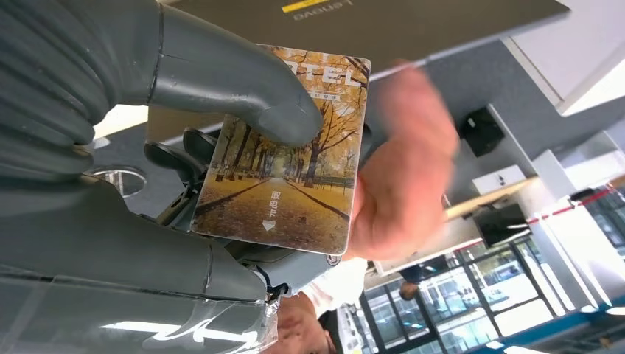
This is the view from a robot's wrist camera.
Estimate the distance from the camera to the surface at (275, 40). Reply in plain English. The surface at (275, 40) lies at roughly 0.30 m from the camera.
